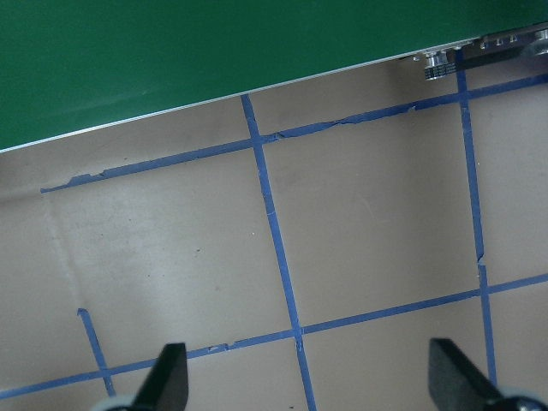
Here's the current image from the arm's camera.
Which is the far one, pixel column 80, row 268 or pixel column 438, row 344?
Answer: pixel column 80, row 268
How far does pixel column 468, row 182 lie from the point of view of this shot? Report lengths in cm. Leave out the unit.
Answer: 46.6
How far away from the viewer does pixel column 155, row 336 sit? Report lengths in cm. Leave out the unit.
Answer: 48.9
